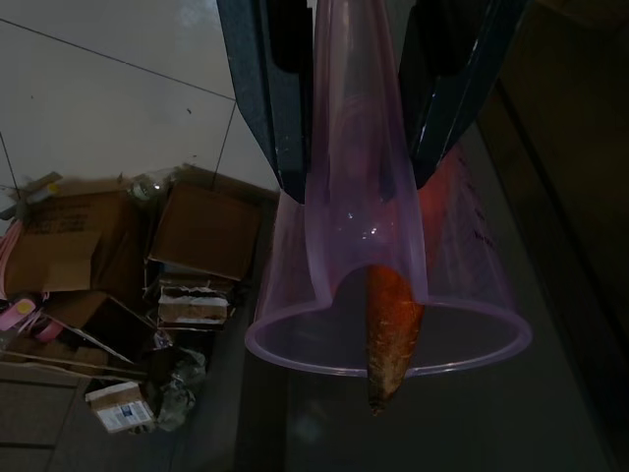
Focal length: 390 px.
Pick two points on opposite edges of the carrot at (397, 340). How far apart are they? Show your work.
Physical span ≈ 1.6 cm
Opposite edges: (368, 340), (416, 340)
Span in pixels = 416 − 368 = 48 px
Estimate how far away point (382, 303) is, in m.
0.116
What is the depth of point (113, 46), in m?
0.759
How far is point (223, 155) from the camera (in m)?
0.963
